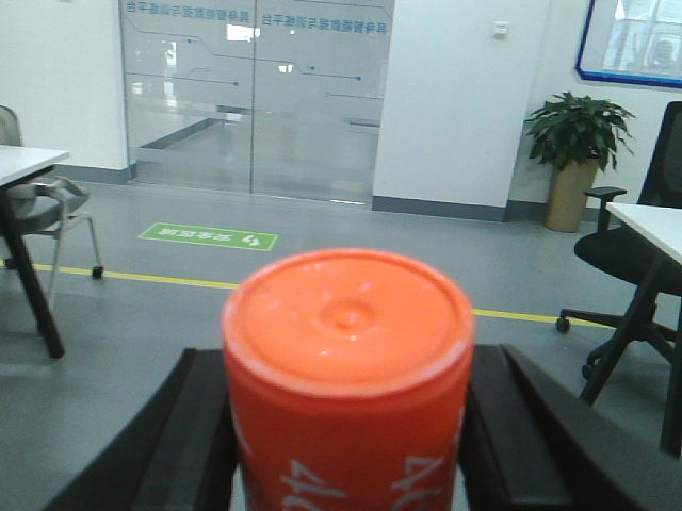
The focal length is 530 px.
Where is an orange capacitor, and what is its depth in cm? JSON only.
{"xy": [348, 373], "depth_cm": 7.6}
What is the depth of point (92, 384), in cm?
177.3
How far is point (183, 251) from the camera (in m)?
2.900
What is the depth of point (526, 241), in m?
3.571
